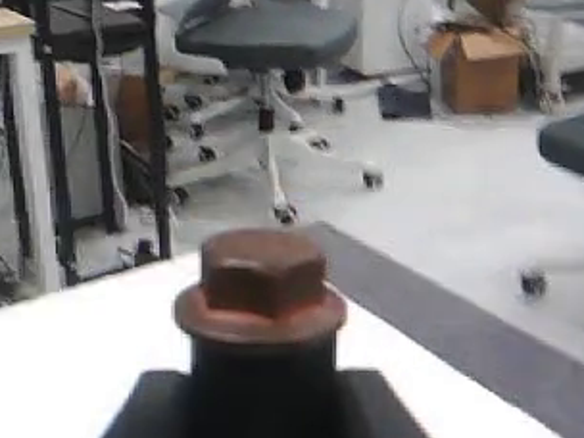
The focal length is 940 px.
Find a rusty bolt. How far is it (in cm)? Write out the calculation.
Position in the image: (262, 294)
Edge pixels: (189, 288), (329, 288)
Span in pixels = 329 - 189 = 140 px
Physical span ≈ 1.7 cm
Distance from the camera = focal length × physical span / span in pixels = 940 × 1.7 / 140 = 11.4 cm
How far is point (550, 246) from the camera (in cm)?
238.2
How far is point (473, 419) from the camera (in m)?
0.57
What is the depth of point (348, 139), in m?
3.25
